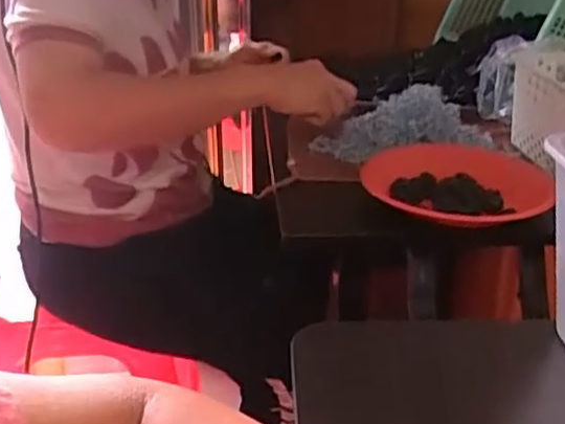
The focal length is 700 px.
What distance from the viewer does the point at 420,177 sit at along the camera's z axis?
2.502ft

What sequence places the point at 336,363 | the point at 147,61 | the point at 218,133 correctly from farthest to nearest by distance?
the point at 218,133 → the point at 147,61 → the point at 336,363

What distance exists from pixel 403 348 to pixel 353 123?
45.4cm

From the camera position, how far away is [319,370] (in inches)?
20.46

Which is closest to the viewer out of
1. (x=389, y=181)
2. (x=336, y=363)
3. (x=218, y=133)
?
(x=336, y=363)

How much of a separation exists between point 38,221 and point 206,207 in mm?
240

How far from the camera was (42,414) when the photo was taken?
25.6 cm

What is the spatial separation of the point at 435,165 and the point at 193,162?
0.426 metres

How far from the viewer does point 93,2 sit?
86.5 cm

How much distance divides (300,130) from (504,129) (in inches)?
11.04

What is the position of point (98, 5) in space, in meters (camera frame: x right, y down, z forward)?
(-0.220, -0.248, 0.862)

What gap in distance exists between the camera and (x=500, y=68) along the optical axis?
0.935m

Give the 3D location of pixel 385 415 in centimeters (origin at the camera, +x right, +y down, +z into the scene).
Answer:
(7.8, 15.5, 53.0)

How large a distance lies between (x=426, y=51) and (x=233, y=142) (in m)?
0.846

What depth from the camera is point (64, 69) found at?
2.515ft

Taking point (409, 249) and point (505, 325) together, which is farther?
point (409, 249)

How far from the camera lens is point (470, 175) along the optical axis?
76.3 cm

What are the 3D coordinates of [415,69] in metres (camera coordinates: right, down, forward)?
(0.216, -0.231, 1.134)

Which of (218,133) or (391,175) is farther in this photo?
(218,133)

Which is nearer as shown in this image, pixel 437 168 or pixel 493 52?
pixel 437 168

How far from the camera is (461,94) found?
3.382 feet

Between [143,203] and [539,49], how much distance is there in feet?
1.889

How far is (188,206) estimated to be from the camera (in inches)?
40.30
